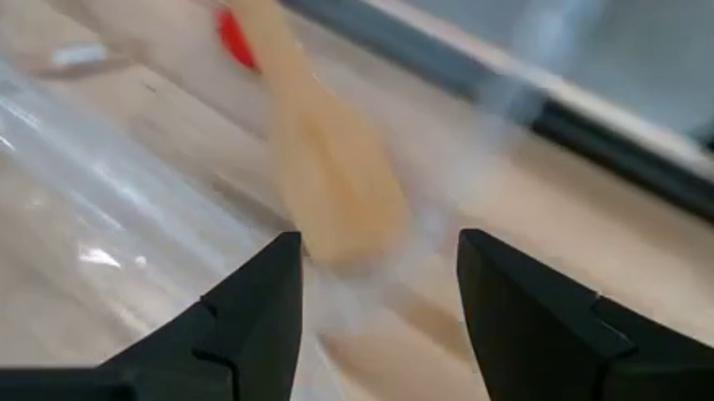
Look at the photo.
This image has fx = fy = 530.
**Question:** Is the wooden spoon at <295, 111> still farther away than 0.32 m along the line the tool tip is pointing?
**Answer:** nope

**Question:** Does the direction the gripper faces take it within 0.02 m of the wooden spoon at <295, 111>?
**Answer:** nope

